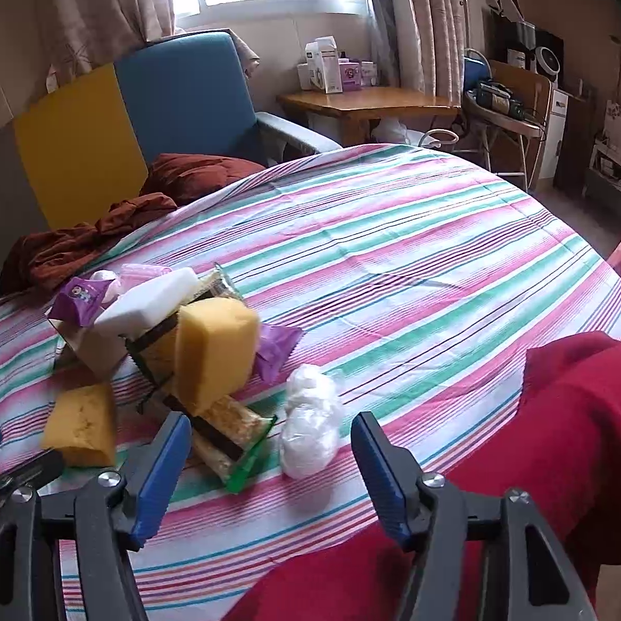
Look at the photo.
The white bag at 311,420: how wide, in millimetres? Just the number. 37
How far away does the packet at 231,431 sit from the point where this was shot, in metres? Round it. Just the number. 0.21
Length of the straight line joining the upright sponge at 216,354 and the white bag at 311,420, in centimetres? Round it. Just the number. 7
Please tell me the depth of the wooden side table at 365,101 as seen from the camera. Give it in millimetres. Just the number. 787
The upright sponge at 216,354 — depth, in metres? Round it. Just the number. 0.20
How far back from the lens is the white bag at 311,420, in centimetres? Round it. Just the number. 19
